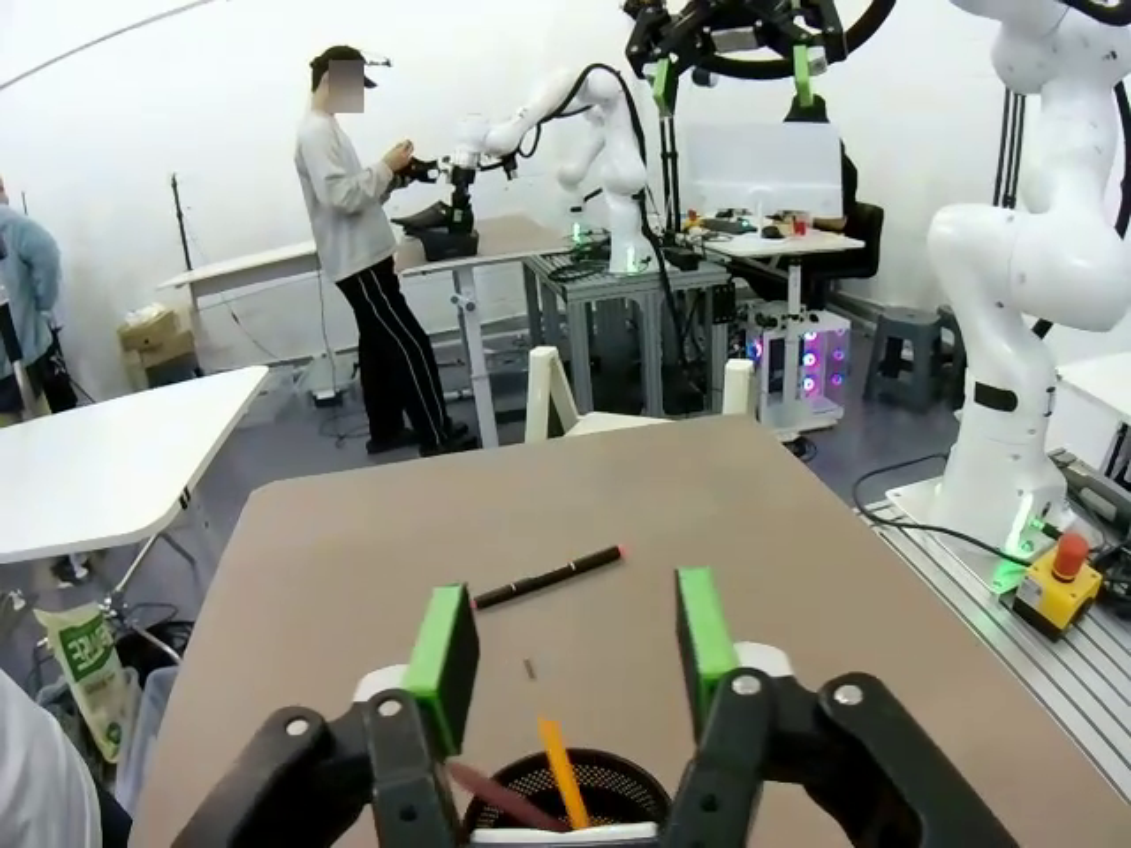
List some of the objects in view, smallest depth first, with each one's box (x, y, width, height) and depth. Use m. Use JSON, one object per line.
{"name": "black mesh pen holder", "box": [463, 749, 209, 85], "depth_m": 0.244}
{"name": "dark red pen", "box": [474, 546, 150, 65], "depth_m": 0.515}
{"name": "yellow emergency stop box", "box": [1013, 537, 90, 104], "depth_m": 0.516}
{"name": "white table", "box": [0, 366, 267, 198], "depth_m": 0.755}
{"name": "white table", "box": [1059, 352, 72, 127], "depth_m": 0.864}
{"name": "green white plastic bag", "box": [35, 604, 101, 159], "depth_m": 1.186}
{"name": "white chair", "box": [525, 346, 143, 97], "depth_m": 1.219}
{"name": "white table", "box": [702, 230, 162, 210], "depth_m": 2.174}
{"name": "white table", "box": [396, 216, 173, 233], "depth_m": 2.324}
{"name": "black office chair", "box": [802, 203, 83, 106], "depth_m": 2.681}
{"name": "gray plastic stool", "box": [864, 307, 78, 105], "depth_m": 2.771}
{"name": "gray plastic stool", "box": [938, 306, 29, 104], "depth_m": 2.891}
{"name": "white table", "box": [157, 240, 163, 71], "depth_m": 2.998}
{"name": "cardboard box", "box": [117, 309, 63, 43], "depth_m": 3.000}
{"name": "cardboard box", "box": [136, 329, 60, 40], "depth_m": 3.145}

